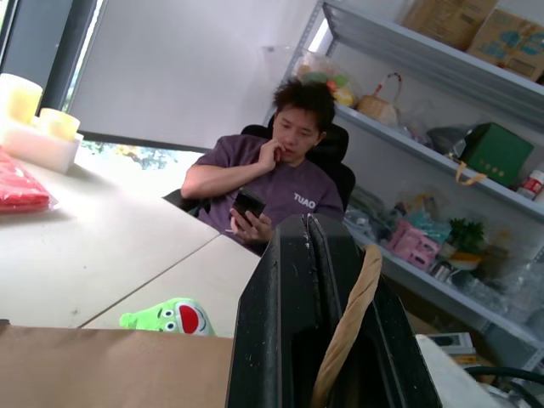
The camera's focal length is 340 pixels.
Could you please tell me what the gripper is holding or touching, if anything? A tan, twisted cord-like handle
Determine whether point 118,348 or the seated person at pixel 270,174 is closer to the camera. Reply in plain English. It's point 118,348.
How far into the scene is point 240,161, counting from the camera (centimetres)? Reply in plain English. Point 240,161 sits about 114.1 centimetres away.
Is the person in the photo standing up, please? No, the person is sitting in a chair.
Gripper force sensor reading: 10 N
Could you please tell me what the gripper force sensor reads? The gripper force sensor reads 10 N.
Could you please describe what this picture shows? A person in a purple T-shirt sits in a black chair looking at a phone, with a white table and a robot gripper in front and cluttered storage shelves behind.
